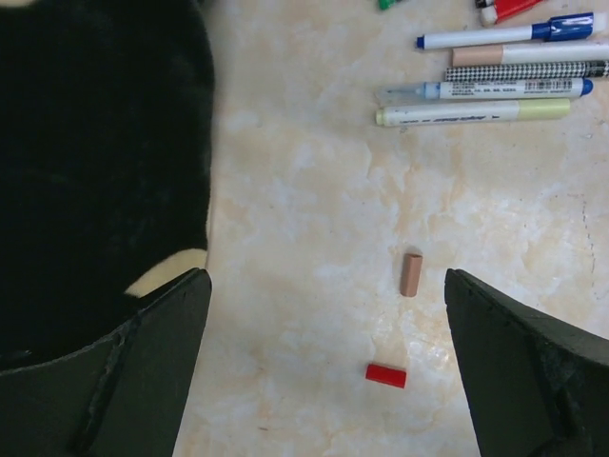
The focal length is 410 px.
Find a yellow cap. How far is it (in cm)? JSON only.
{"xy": [546, 109], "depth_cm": 25.9}
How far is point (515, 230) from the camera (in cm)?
28.4
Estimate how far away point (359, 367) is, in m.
0.326
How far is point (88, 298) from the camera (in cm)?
25.3
